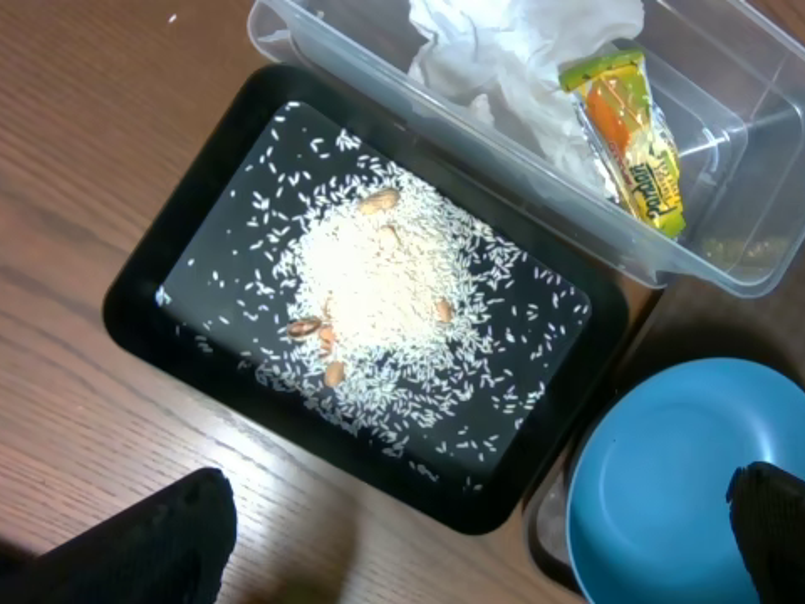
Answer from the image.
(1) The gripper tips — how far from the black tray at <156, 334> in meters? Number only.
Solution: 0.314
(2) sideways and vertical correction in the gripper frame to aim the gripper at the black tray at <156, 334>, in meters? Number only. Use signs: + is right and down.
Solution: -0.201, 0.094
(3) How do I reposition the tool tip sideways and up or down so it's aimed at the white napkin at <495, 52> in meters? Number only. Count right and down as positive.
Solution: 0.010, -0.064
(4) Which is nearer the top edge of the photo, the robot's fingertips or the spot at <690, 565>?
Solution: the robot's fingertips
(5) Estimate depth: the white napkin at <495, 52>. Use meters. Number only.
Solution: 0.335
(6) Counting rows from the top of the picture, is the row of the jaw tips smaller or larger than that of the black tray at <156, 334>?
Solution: larger
